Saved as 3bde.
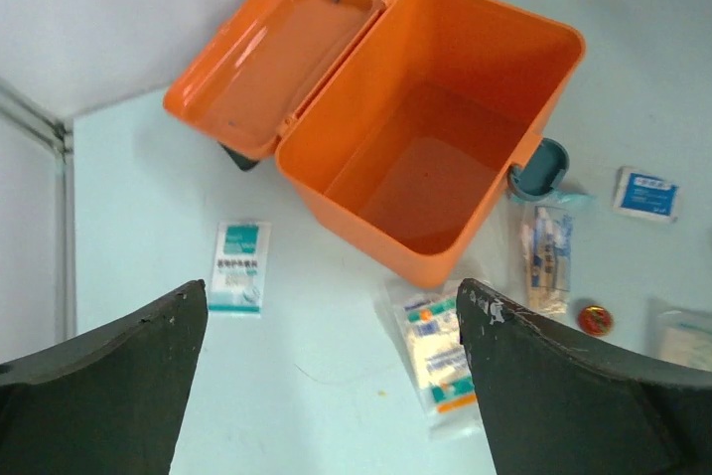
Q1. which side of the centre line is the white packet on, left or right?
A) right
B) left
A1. B

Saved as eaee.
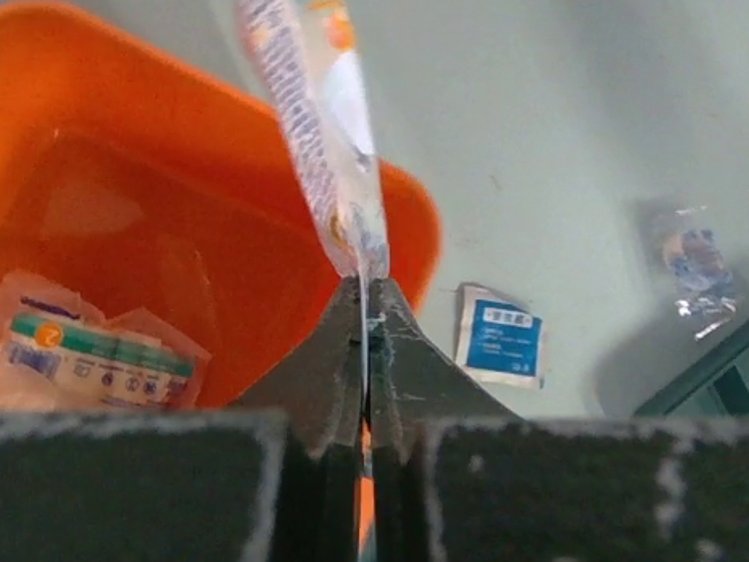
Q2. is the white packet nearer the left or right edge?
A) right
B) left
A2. A

